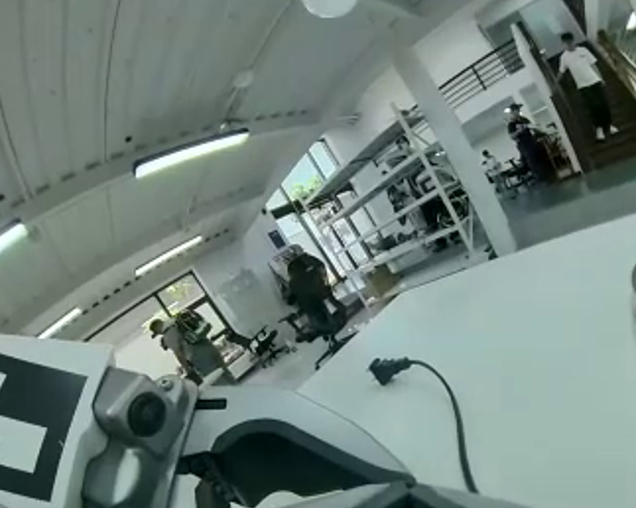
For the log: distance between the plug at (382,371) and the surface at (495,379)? 0.13 meters.
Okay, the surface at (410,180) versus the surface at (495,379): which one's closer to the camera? The surface at (495,379).
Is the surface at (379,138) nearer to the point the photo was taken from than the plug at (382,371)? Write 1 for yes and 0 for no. 0
